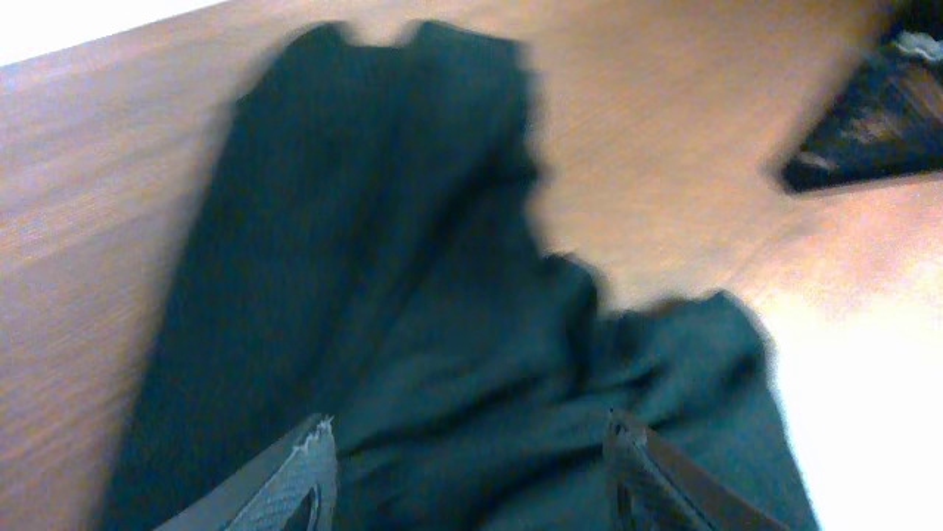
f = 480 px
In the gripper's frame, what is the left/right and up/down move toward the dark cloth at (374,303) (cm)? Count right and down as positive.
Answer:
[-5.3, 6.2]
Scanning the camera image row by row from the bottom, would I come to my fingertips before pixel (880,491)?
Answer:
no
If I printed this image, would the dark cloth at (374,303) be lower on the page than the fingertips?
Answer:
no
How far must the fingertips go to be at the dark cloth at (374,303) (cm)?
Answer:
17.7
